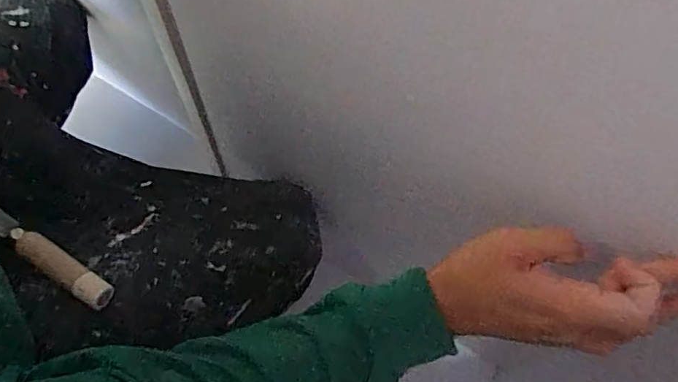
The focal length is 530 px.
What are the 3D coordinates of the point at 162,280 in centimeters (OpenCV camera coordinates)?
(-17.4, 8.9, 51.7)

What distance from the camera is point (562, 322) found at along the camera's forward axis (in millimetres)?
332

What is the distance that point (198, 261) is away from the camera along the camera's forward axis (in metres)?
0.532

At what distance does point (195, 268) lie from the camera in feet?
1.740

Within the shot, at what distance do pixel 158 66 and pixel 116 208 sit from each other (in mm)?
331

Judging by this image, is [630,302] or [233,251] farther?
[233,251]

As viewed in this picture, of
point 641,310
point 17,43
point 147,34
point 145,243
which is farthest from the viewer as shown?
point 147,34

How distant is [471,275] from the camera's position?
358 millimetres

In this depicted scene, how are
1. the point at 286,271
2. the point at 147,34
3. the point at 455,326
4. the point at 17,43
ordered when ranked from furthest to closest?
the point at 147,34, the point at 17,43, the point at 286,271, the point at 455,326

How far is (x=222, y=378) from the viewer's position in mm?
381

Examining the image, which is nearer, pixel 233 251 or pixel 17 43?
pixel 233 251

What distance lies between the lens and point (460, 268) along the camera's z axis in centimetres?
36.2

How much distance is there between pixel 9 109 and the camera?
1.982 ft

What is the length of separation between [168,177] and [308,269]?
0.613 feet

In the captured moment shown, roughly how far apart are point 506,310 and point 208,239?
31.2cm

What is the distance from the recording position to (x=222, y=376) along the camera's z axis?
381 mm

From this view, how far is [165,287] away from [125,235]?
0.216ft

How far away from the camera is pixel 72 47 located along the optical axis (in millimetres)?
669

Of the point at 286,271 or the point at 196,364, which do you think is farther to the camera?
the point at 286,271

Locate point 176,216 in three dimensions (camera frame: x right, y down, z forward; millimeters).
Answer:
(-168, 27, 547)

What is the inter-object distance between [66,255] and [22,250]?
4.1 cm

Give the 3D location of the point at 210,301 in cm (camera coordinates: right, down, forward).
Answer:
(-13.0, 11.1, 53.0)

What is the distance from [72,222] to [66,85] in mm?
213
